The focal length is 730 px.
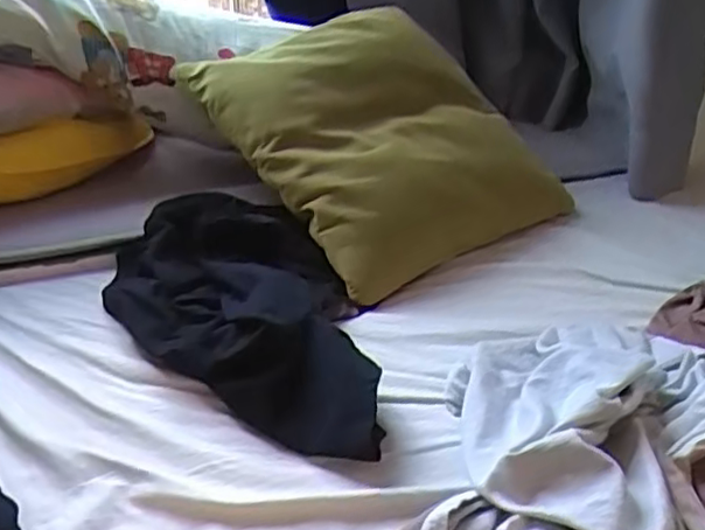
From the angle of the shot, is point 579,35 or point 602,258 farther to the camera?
point 579,35

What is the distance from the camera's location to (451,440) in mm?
602

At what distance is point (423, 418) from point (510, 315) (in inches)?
8.20

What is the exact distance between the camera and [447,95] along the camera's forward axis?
1.073 metres

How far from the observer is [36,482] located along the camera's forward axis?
56.0cm

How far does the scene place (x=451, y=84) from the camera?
1068mm

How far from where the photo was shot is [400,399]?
65.9cm

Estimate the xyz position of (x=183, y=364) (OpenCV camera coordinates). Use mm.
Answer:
(-155, 91, 669)

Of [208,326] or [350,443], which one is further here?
[208,326]

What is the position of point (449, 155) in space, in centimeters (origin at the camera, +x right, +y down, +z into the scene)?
(12.1, -13.6, 90.0)

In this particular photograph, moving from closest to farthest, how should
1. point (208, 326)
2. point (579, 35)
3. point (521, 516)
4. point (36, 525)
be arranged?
1. point (521, 516)
2. point (36, 525)
3. point (208, 326)
4. point (579, 35)

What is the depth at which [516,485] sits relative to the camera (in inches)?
17.01

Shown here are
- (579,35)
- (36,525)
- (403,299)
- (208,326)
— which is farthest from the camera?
(579,35)

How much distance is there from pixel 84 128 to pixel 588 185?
2.440 ft

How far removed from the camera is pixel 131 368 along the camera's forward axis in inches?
27.05

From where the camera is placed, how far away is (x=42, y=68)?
950 millimetres

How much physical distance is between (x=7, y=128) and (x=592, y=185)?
821 mm

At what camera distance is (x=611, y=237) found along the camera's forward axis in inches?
40.59

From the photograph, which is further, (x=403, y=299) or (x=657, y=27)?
(x=657, y=27)

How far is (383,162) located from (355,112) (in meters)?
0.174

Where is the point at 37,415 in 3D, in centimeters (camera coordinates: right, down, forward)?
(-27.4, 13.1, 63.7)

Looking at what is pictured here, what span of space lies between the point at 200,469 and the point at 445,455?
0.640 feet

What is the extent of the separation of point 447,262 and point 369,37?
339 mm
